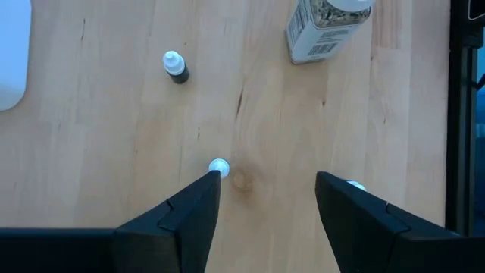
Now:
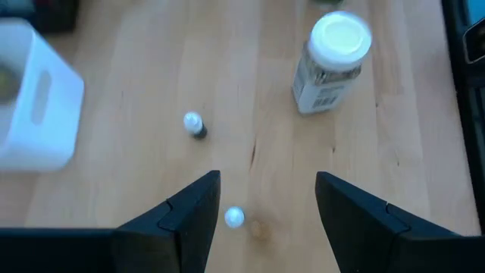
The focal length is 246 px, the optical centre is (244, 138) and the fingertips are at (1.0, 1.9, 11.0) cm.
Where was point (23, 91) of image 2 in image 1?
out of view
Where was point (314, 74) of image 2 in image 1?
[318, 14]
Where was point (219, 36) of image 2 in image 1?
out of view
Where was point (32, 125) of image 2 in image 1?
out of view
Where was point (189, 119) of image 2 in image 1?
[169, 59]
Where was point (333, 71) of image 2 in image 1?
[342, 11]
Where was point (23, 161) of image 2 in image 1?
out of view
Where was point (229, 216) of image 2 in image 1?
[215, 168]
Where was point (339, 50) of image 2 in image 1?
out of view
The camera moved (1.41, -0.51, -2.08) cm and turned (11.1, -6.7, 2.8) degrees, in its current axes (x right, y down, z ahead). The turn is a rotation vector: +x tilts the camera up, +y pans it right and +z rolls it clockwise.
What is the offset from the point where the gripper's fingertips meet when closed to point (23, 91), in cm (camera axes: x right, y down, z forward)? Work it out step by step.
Match in image 1: out of view, so can't triangulate
Depth ~ 21.8 cm
Right of the camera ~ -19.9 cm
Down from the camera ~ -4.3 cm
Offset = (right, down, depth) - fingertips = (-19.9, -4.3, 21.8) - (1.0, 1.9, 11.0) = (-20.9, -6.2, 10.8) cm
Between the fingers? no
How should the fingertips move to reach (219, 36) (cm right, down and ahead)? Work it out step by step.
Match in image 1: out of view, so can't triangulate
Depth ~ 31.5 cm
Right of the camera ~ -3.3 cm
Down from the camera ~ -13.2 cm
Offset = (right, down, depth) - fingertips = (-3.3, -13.2, 31.5) - (1.0, 1.9, 11.0) = (-4.3, -15.1, 20.5) cm
Between the fingers? no
